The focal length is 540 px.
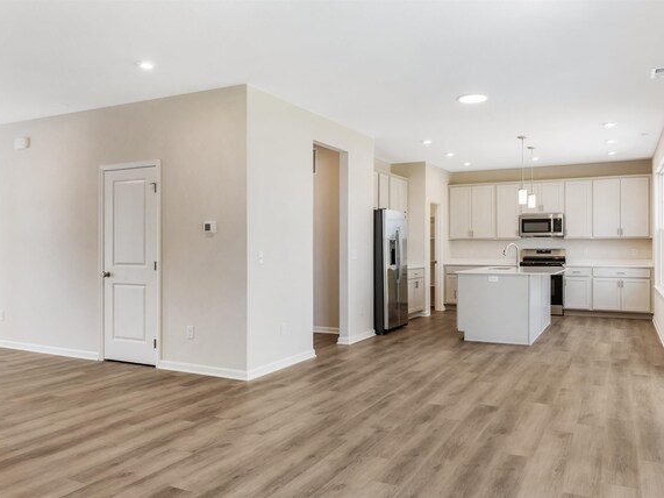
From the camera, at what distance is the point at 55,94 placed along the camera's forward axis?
5.08m

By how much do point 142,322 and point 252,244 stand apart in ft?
4.83

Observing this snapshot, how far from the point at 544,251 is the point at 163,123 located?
279 inches

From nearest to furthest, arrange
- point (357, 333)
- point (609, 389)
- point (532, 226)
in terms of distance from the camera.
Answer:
1. point (609, 389)
2. point (357, 333)
3. point (532, 226)

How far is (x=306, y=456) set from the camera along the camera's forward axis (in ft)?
9.90

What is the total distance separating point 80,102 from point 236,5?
115 inches

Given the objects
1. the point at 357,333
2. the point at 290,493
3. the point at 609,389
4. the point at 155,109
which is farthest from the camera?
the point at 357,333

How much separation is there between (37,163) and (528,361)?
5.75m

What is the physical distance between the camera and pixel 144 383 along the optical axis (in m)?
4.66

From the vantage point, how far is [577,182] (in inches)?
367

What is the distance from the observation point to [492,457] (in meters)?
3.00

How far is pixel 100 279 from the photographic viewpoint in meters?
5.58

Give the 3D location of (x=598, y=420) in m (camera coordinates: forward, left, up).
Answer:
(3.65, -1.81, -1.16)

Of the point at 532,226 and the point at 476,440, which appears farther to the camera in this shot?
the point at 532,226

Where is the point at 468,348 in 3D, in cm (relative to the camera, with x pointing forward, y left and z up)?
(625, -158, -116)

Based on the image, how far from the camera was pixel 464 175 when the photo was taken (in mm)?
10483

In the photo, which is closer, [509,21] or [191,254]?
[509,21]

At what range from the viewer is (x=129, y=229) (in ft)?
17.8

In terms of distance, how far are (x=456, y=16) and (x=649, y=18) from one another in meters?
1.23

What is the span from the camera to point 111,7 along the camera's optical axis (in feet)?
10.6

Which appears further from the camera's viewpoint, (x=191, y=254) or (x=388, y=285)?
(x=388, y=285)

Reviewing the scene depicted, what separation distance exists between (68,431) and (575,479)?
302cm

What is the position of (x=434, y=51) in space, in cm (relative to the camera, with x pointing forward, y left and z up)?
(395, -75, 145)
